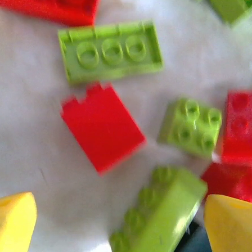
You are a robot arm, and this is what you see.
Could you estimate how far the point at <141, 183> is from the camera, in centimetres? around 15.0 centimetres
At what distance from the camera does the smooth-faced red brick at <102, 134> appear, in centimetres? around 11.7 centimetres
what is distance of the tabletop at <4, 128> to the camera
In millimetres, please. around 135 millimetres
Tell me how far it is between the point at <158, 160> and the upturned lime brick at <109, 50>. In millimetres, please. around 80 millimetres
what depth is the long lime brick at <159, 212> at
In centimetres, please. around 11.9 centimetres
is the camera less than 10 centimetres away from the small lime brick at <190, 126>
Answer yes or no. no
